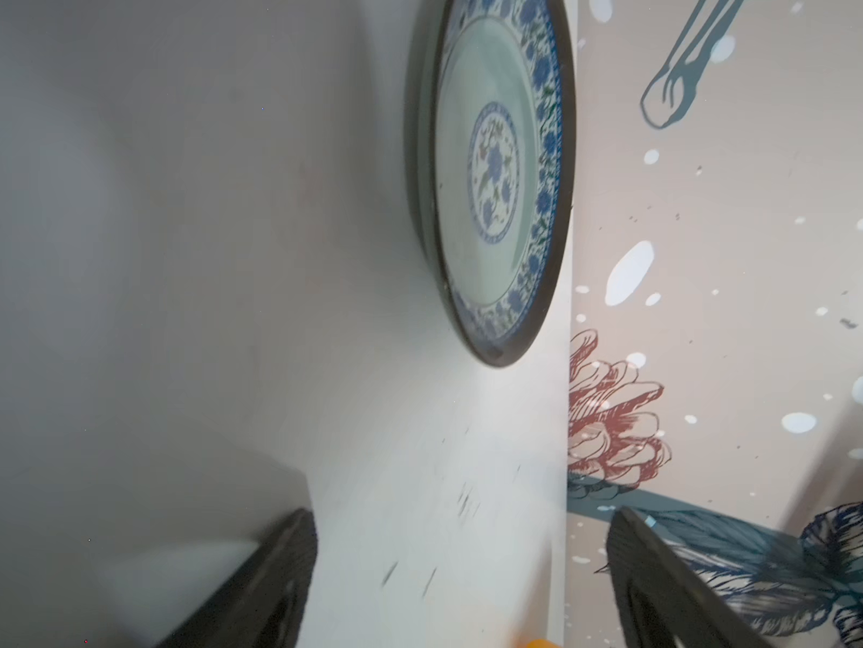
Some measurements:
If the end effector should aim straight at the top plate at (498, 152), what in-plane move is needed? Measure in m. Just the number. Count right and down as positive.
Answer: [0.02, -0.08]
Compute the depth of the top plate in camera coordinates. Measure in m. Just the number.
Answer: 0.16
